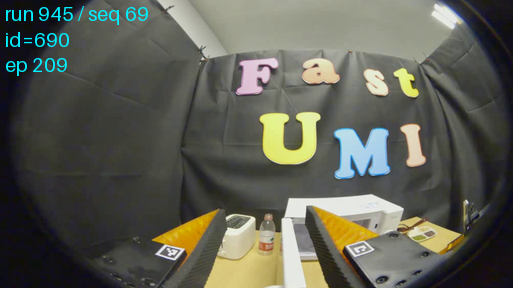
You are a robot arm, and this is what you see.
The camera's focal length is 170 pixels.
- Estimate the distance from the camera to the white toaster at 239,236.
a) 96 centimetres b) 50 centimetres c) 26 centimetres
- b
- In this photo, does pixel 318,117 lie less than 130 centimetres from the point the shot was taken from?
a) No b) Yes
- b
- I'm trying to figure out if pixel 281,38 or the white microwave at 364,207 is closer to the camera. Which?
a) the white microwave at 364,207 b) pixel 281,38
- a
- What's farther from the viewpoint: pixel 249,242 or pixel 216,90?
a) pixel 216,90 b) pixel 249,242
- a
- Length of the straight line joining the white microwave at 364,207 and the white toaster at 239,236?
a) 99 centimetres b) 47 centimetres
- b
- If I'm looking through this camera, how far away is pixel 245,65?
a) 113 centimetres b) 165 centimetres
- a
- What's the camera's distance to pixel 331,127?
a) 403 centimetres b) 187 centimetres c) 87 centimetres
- c
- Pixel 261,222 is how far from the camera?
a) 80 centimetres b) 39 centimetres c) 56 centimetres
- a
